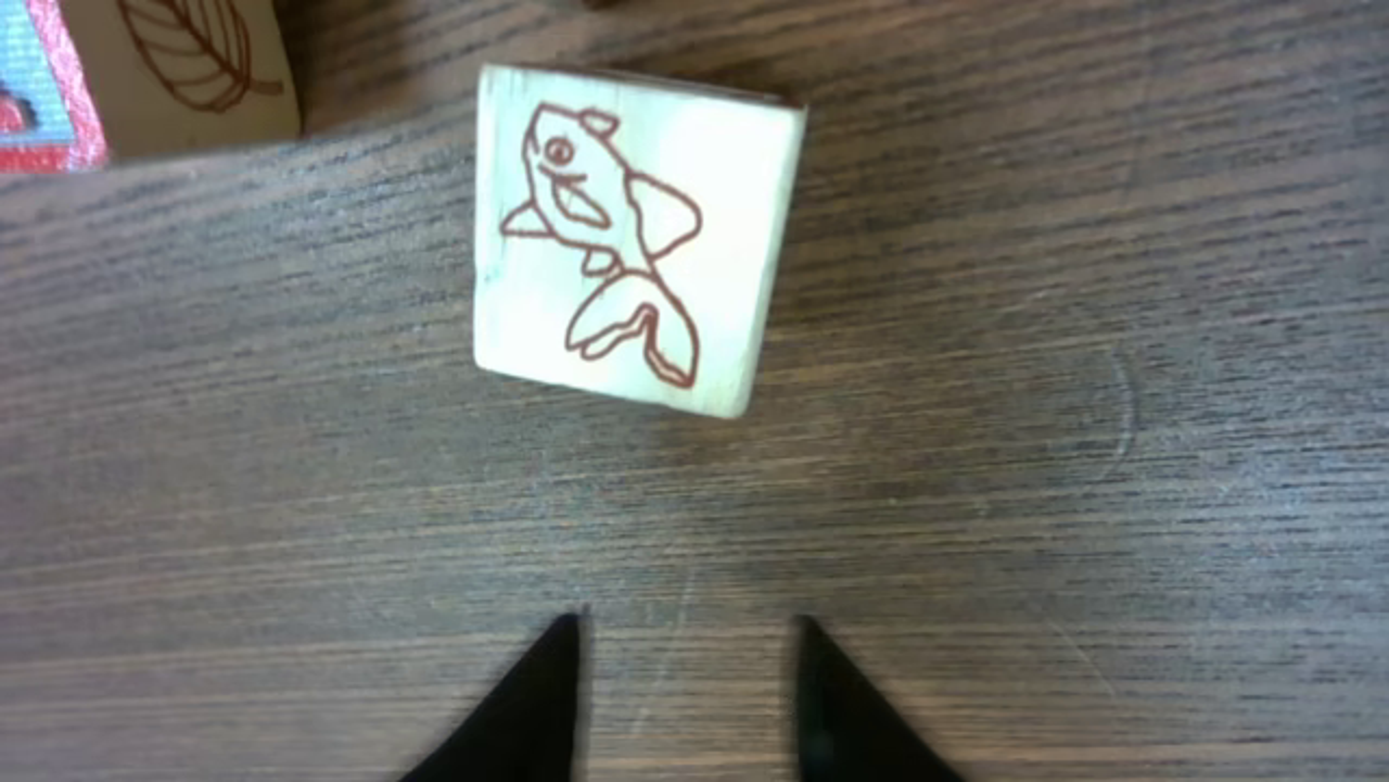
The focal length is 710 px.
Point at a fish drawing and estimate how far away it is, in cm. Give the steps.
Position in the image: (604, 209)
Edge pixels: (599, 360), (604, 112)
Span in the image = sqrt((604 - 599)^2 + (360 - 112)^2) = 248 px
Real span: about 2.4 cm
Distance from the camera = focal length * real span / span in the image = 710 * 2.4 / 248 = 6.9 cm
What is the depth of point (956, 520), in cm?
10.8
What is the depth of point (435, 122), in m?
0.10
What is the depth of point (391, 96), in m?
0.09
